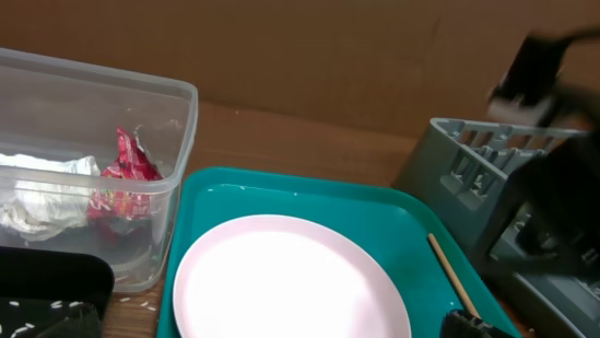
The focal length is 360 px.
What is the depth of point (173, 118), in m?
0.36
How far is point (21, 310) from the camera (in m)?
0.24
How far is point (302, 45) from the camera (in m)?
0.56
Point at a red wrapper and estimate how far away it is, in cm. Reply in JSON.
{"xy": [112, 204], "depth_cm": 22.5}
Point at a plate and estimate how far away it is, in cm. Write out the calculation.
Location: (291, 312)
Opposite edges: (174, 304), (403, 304)
Apparent size = 403 − 174 = 229 px
Real size ≈ 18.4 cm
Depth = focal length × real size / apparent size = 360 × 18.4 / 229 = 28.9 cm
